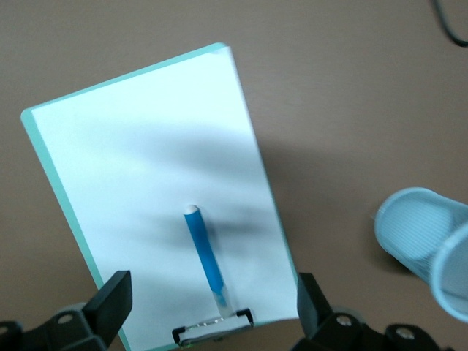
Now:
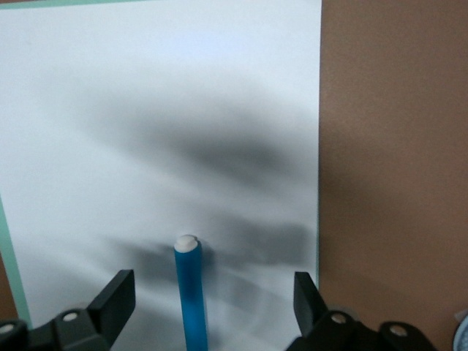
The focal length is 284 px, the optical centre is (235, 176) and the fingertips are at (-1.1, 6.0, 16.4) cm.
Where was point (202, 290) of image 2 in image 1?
[209, 242]
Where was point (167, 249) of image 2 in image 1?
[180, 216]
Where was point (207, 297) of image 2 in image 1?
[213, 245]
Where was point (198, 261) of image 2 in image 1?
[201, 220]
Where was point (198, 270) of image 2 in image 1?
[203, 226]
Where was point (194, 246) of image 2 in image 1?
[195, 210]
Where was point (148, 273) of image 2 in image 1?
[172, 235]
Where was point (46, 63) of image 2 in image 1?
[86, 123]
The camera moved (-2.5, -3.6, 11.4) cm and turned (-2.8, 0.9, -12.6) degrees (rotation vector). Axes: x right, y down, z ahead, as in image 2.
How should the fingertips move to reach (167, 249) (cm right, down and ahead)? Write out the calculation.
In image 1: (180, 216)
Lens distortion: small
Corrected for the turn = (180, 216) rotated by (2.8, -0.9, 12.6) degrees = (170, 189)
Disparity in y = 189 − 249 = -60 px
Pixels from centre = 189 − 176 = 13 px
Depth = (focal length × move down − pixels from centre × move ahead) / disparity = (284 × (-3.6) − 13 × 11.4) / (-60) = (-1022.4 − 148.2) / (-60) = -1170.6 / (-60) = 19.5 cm
Right of the camera = (x − centre x) × depth / focal length = (167 − 235) × 19.5 / 284 = -4.7 cm
Down from the camera = (y − centre y) × depth / focal length = (249 − 176) × 19.5 / 284 = 5.0 cm
Offset = (right, down, depth) − fingertips = (-4.7, 5.0, 19.5) − (-1.1, 6.0, 16.4) = (-3.6, -1.0, 3.1) cm
Between the fingers? no
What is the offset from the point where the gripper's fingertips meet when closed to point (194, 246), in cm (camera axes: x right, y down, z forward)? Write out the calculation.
In image 1: (195, 210)
Lens distortion: small
Corrected for the turn = (195, 210) rotated by (2.8, -0.9, 12.6) degrees = (186, 186)
Disparity in y = 186 − 246 = -60 px
Pixels from centre = 186 − 176 = 10 px
Depth = (focal length × move down − pixels from centre × move ahead) / disparity = (284 × (-3.6) − 10 × 11.4) / (-60) = (-1022.4 − 114) / (-60) = -1136.4 / (-60) = 18.9 cm
Right of the camera = (x − centre x) × depth / focal length = (194 − 235) × 18.9 / 284 = -2.7 cm
Down from the camera = (y − centre y) × depth / focal length = (246 − 176) × 18.9 / 284 = 4.7 cm
Offset = (right, down, depth) − fingertips = (-2.7, 4.7, 18.9) − (-1.1, 6.0, 16.4) = (-1.6, -1.3, 2.5) cm
Between the fingers? no
